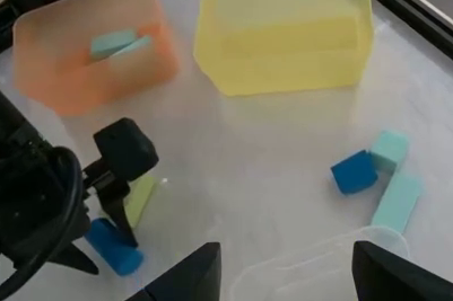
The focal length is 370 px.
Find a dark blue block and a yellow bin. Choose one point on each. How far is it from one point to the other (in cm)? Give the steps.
Dark blue block: pixel (355, 171), depth ≈ 35.7 cm
Yellow bin: pixel (277, 44), depth ≈ 45.6 cm
Offset in the image plane ≈ 18.1 cm
Depth offset = 45.6 - 35.7 = 9.9 cm
Distance = sqrt(offset in the image plane^2 + depth offset^2) = sqrt(18.1^2 + 9.9^2) = 20.6 cm
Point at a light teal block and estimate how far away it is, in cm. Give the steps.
Pixel: (404, 188)
Opposite edges: (383, 195), (412, 209)
Apparent span = sqrt((412 - 383)^2 + (209 - 195)^2) = 32 px
True span ≈ 3.0 cm
Distance from the camera = focal length * true span / apparent span = 370 * 3.0 / 32 = 34.7 cm
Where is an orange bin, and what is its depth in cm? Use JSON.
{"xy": [71, 82], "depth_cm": 42.9}
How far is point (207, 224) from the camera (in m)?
0.390
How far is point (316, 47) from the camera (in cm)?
44.4
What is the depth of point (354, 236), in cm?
35.8
